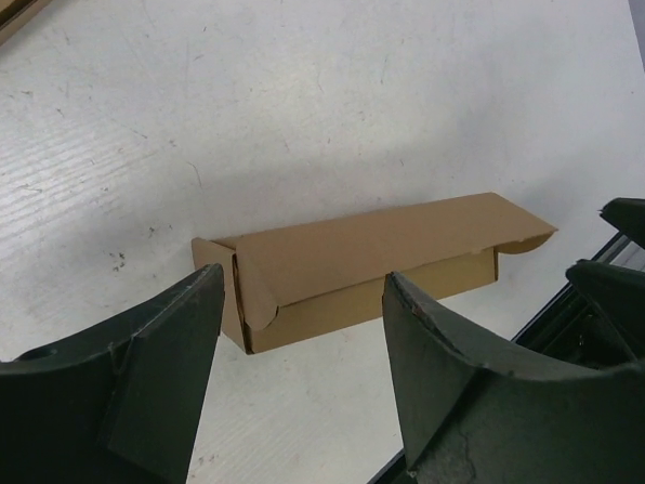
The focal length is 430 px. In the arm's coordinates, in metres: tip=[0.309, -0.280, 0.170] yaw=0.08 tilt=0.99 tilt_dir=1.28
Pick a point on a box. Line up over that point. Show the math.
Box: at (304, 280)
Going straight down, the gripper lands at: (244, 264)
Gap right in the image ≈ 0.023 m
Gap up in the image ≈ -0.007 m
Image right, in the arm's axes = (cos(yaw), sin(yaw)) = (cos(0.08), sin(0.08)) = (0.997, 0.080)
Image up, in the arm's axes = (-sin(yaw), cos(yaw)) = (-0.080, 0.997)
Move = gap right × image right + gap up × image up = 0.023 × (0.997, 0.080) + (-0.007) × (-0.080, 0.997) = (0.023, -0.005) m
New position = tip + move = (0.309, -0.280) + (0.023, -0.005) = (0.332, -0.285) m
Distance to move = √(0.023² + (-0.005)²) = 0.024 m
Lined up before moving (within 0.02 m)? 0.024 ≥ 0.02, so no
